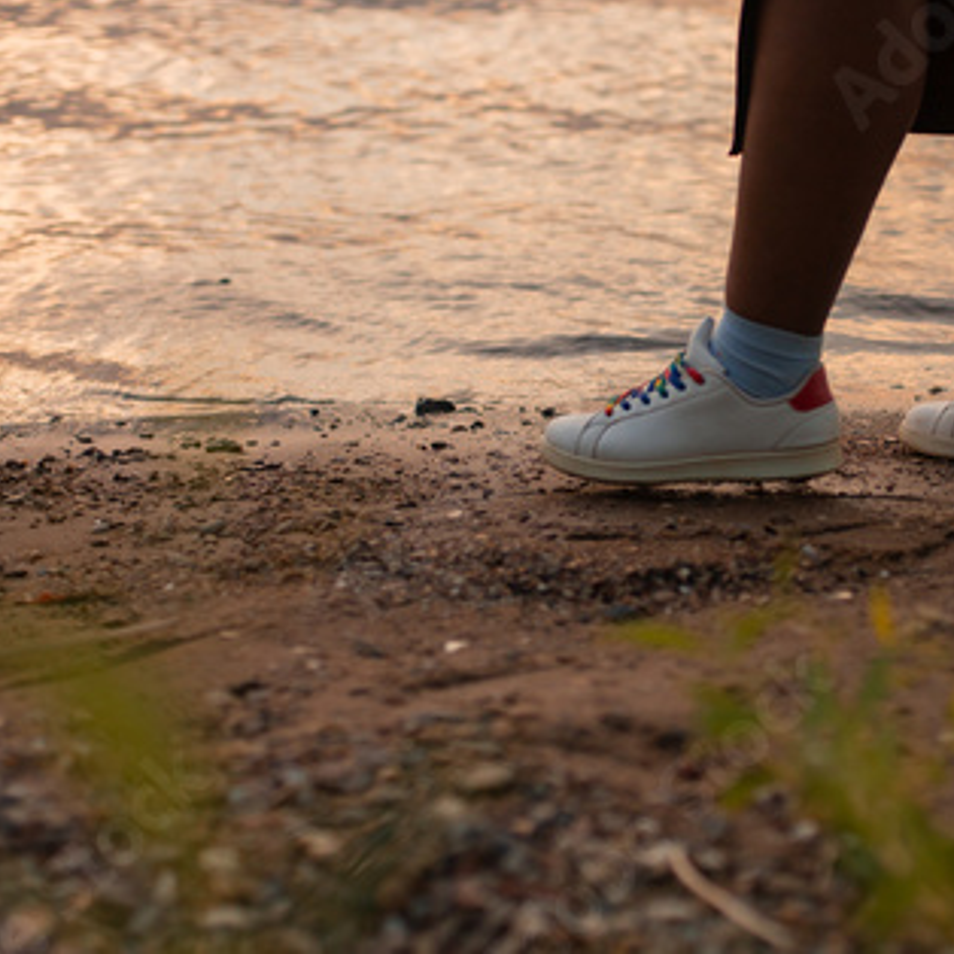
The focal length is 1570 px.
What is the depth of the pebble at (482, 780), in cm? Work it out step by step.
Opposite edges: (456, 781), (515, 775)
Actual size ≈ 4.5 cm
Size in pixels = sqrt((515 - 456)^2 + (781 - 775)^2) = 59 px
Depth = focal length * actual size / size in pixels = 1570 * 4.5 / 59 = 119.7 cm
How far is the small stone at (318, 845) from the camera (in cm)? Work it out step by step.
Opposite edges: (293, 833), (343, 844)
Actual size ≈ 3.5 cm
Size in pixels = sqrt((343 - 293)^2 + (844 - 833)^2) = 51 px
Depth = focal length * actual size / size in pixels = 1570 * 3.5 / 51 = 107.7 cm
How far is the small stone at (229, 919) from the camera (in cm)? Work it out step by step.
Opposite edges: (198, 918), (253, 918)
Actual size ≈ 3.6 cm
Size in pixels = 253 - 198 = 55 px
Depth = focal length * actual size / size in pixels = 1570 * 3.6 / 55 = 102.8 cm
